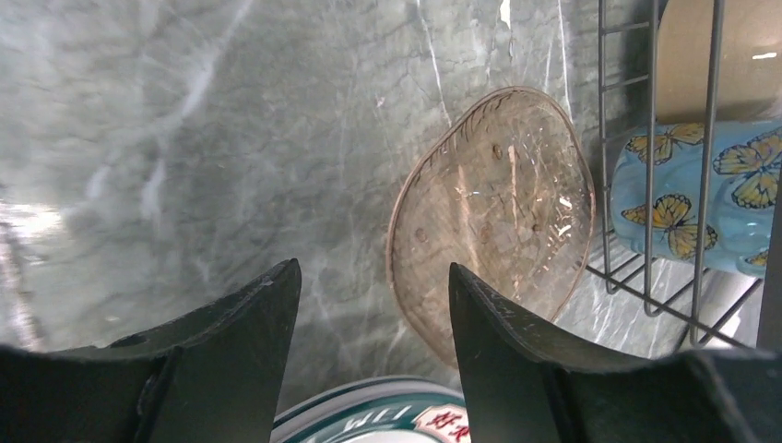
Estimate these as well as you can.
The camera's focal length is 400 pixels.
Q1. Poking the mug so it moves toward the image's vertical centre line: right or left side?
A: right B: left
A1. A

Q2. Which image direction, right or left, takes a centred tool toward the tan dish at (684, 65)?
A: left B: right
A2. B

